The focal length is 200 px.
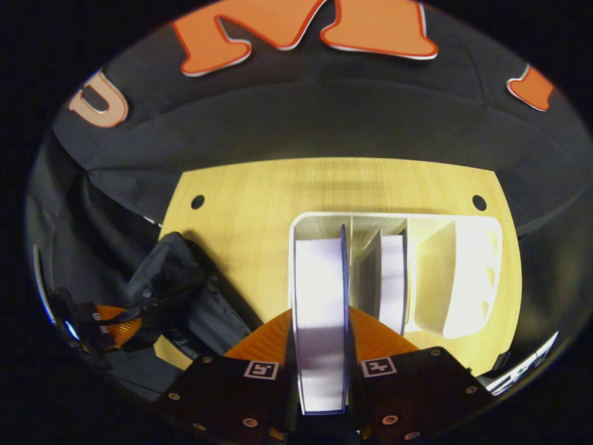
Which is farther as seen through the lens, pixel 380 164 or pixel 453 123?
pixel 380 164

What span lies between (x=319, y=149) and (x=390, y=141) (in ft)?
0.62

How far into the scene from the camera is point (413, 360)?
0.05m

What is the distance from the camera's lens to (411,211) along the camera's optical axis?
435 mm

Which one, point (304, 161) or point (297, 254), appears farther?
point (304, 161)

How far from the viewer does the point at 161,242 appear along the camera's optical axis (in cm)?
46.5

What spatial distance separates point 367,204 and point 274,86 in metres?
0.36

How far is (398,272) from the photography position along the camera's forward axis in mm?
180

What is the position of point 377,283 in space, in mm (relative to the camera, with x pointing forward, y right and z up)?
(198, 88, -77)

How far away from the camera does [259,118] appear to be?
1.220ft

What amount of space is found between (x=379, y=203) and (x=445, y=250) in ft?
0.73

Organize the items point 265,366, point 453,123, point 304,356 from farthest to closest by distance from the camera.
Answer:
point 453,123, point 304,356, point 265,366

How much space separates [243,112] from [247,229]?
32.3cm

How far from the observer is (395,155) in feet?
1.55

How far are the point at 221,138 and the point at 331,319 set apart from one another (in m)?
0.51

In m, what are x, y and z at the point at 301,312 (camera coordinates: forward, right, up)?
(0.116, 0.002, -0.065)

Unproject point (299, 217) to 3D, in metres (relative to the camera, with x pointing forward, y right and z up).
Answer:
(0.284, 0.005, 0.008)

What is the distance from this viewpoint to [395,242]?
195 mm

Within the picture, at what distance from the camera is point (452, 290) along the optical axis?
225 mm

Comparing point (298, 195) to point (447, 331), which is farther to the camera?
point (298, 195)

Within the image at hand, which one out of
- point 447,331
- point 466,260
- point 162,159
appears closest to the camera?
point 447,331

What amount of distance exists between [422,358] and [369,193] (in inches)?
18.50

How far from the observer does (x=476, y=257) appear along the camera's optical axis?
0.23 meters
